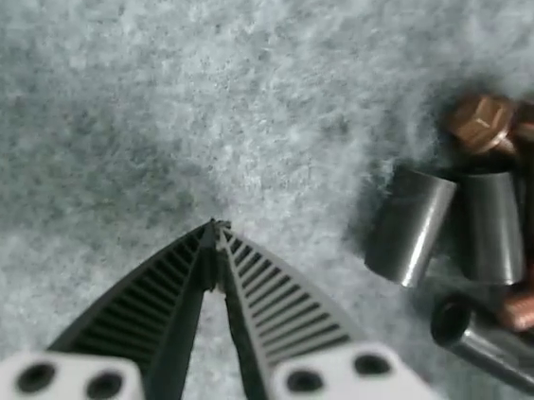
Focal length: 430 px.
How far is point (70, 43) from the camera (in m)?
0.132
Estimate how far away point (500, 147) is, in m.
0.124
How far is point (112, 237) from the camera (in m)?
0.139
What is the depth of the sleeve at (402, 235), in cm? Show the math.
Real span ≈ 3.3 cm
Edges: (386, 277), (427, 174)
Span in pixels = √((427 - 386)² + (277 - 174)²) = 111 px
Depth = focal length · real span / span in pixels = 430 · 3.3 / 111 = 12.8 cm
